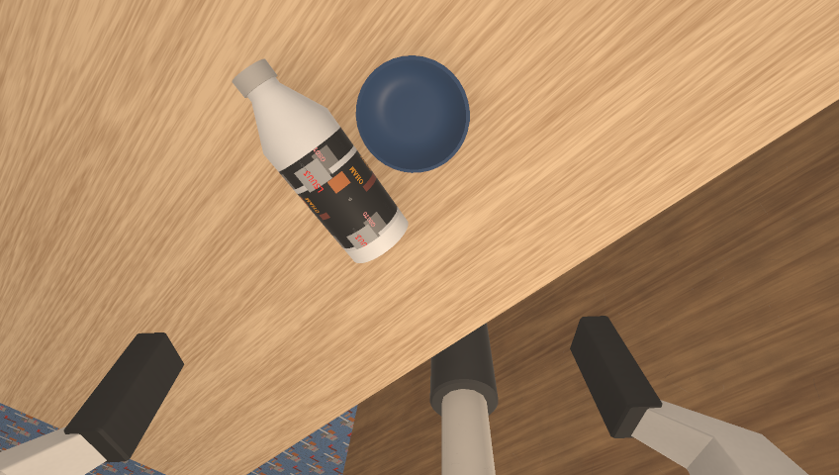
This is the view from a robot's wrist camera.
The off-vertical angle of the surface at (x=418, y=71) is 49°.
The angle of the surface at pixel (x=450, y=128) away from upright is 51°.
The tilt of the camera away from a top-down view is 31°.
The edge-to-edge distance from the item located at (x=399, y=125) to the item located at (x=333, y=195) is 0.008 m.
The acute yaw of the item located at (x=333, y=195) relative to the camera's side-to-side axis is 58°.
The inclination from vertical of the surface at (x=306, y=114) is 30°.
